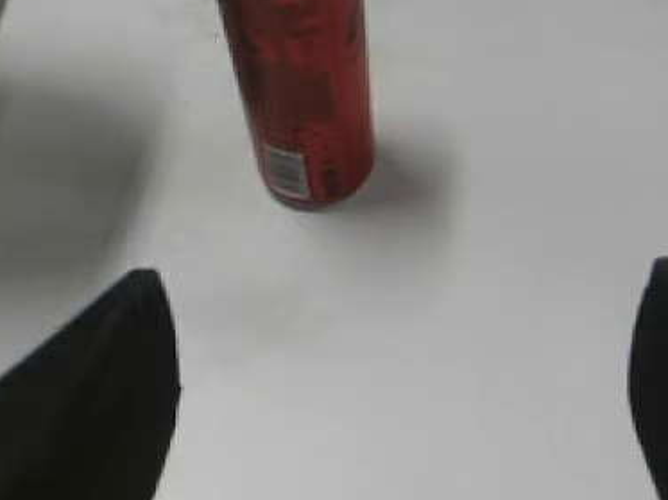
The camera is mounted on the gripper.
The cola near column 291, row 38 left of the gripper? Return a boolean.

True

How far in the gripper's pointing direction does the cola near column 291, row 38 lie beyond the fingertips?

20.0 cm

